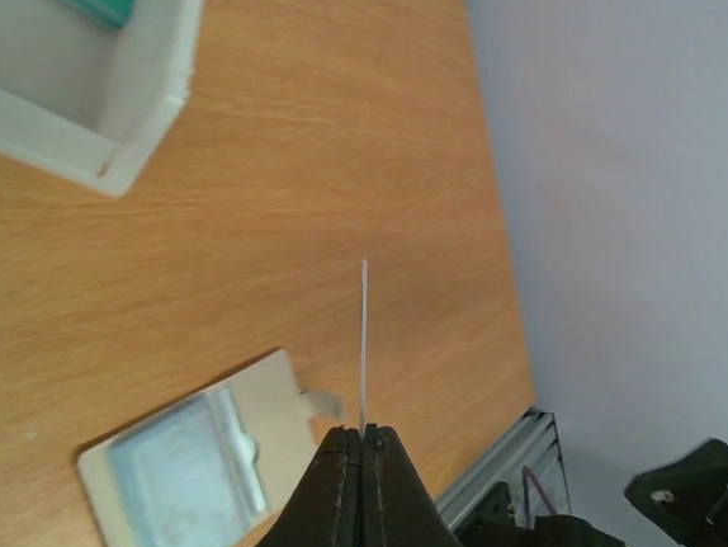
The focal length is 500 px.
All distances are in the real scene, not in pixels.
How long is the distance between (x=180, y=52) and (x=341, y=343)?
10.30 inches

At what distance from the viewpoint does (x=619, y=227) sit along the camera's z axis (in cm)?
69.5

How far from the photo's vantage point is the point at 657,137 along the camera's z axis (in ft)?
2.15

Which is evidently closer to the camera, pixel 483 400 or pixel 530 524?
pixel 483 400

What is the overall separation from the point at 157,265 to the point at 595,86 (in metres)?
0.64

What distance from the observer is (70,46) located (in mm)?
282

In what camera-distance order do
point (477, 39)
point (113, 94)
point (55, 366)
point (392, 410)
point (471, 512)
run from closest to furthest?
point (55, 366) → point (113, 94) → point (392, 410) → point (471, 512) → point (477, 39)

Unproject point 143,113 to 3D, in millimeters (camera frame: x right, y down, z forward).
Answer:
(-113, -82, 252)

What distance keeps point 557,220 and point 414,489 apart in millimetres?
740

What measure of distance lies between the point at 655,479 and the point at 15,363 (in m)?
0.34

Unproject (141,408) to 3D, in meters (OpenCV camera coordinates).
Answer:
(-0.132, 0.080, 0.290)

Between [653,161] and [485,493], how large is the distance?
0.48 m

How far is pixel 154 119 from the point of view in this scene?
0.816 feet

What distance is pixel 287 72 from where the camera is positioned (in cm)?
42.5

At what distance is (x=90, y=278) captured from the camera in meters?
0.28

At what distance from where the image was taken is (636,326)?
70.0 centimetres

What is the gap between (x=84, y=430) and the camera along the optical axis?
0.26 m

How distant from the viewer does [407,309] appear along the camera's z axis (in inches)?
20.46

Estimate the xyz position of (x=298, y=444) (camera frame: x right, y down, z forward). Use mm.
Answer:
(-50, 130, 374)

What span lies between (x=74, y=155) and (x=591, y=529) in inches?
20.45

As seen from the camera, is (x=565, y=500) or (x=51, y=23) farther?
(x=565, y=500)

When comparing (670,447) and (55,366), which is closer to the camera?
(55,366)

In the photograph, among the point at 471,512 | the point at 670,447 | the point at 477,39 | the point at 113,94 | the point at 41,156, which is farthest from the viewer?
the point at 477,39
